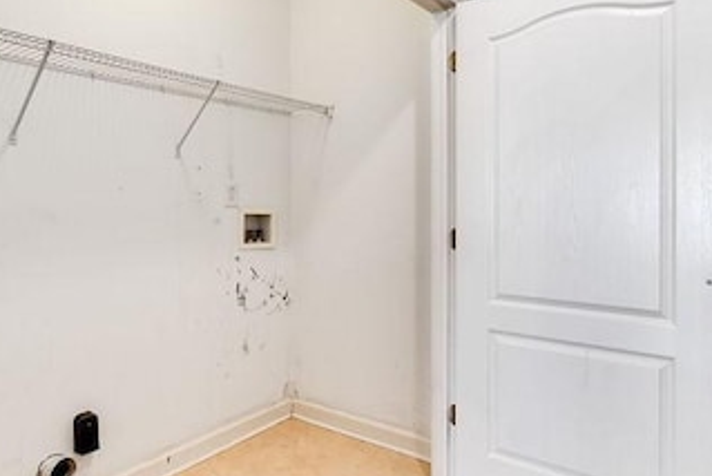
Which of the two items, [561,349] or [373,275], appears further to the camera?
[373,275]

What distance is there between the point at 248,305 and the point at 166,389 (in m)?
0.54

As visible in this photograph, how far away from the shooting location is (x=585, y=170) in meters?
1.65

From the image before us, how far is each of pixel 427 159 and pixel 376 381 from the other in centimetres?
108

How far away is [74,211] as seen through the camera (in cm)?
189

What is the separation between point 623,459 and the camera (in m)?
1.64

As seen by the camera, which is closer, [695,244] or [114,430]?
[695,244]

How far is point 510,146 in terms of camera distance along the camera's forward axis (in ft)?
5.87

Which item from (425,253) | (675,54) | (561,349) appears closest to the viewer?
(675,54)

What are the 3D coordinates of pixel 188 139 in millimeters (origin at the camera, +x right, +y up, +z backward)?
(-738, 444, -2246)

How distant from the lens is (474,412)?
195cm

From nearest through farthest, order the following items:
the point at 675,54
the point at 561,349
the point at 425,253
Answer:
1. the point at 675,54
2. the point at 561,349
3. the point at 425,253

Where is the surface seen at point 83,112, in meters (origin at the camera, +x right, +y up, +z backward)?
(-1.01, 0.47, -1.89)

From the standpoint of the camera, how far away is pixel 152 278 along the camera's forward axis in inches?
84.7

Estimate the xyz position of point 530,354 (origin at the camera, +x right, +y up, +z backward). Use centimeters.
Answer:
(60, -39, -181)

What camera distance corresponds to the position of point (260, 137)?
8.45 feet

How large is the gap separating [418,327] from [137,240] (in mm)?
1277

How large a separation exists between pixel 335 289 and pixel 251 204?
0.61 metres

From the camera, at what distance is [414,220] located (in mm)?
2377

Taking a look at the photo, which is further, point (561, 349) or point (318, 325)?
point (318, 325)

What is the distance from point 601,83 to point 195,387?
2.01 metres

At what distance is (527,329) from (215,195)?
4.81 feet

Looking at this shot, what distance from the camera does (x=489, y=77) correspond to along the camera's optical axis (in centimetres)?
182
